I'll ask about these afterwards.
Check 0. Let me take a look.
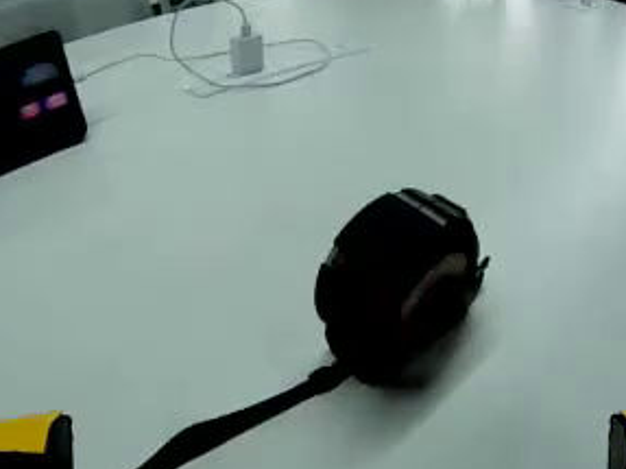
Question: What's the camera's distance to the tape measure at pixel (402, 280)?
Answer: 7.5 inches.

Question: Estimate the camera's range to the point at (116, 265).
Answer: 12.5 inches.

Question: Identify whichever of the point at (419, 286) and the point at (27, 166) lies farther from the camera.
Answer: The point at (27, 166).

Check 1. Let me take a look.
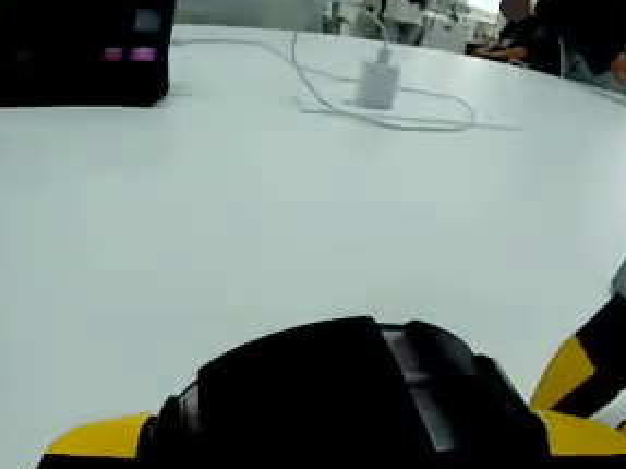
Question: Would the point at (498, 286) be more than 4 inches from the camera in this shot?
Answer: Yes.

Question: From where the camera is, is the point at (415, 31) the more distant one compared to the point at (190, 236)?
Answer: Yes.

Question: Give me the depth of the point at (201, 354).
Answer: 7.5 inches.

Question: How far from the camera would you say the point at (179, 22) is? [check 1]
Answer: 39.4 inches.

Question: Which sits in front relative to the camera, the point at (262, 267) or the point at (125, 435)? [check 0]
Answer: The point at (125, 435).

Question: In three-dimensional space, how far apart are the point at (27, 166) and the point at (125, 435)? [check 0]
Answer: 14.5 inches.

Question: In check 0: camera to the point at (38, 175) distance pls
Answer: 16.9 inches.

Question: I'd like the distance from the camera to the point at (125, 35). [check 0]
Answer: 35.2 inches.

